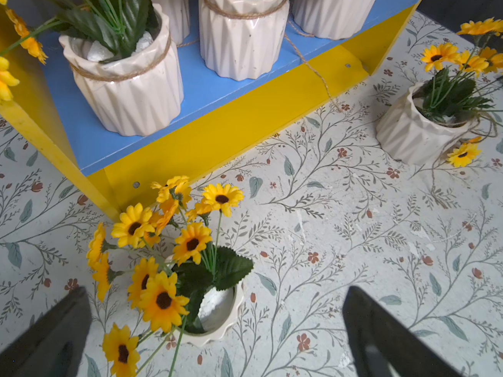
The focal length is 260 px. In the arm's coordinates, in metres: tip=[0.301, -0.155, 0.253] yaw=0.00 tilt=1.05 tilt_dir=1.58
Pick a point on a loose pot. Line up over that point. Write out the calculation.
Loose pot: at (208, 335)
Going straight down, the gripper lands at: (217, 320)
Offset right in the picture ≈ -0.008 m
Offset up in the picture ≈ -0.011 m
Picture right, in the arm's axes = (cos(yaw), sin(yaw)) = (cos(0.00), sin(0.00)) = (1.000, 0.000)
Picture up, in the arm's axes = (-sin(yaw), cos(yaw)) = (0.000, 1.000)
Move = offset right × picture right + offset up × picture up = -0.008 × (1.000, 0.000) + (-0.011) × (0.000, 1.000) = (-0.008, -0.011) m
Goal = tip + move = (0.301, -0.155) + (-0.008, -0.011) = (0.293, -0.166) m
Length of the move = √((-0.008)² + (-0.011)²) = 0.014 m
Lined up to begin with (within 0.02 m)? 0.014 < 0.02, so yes
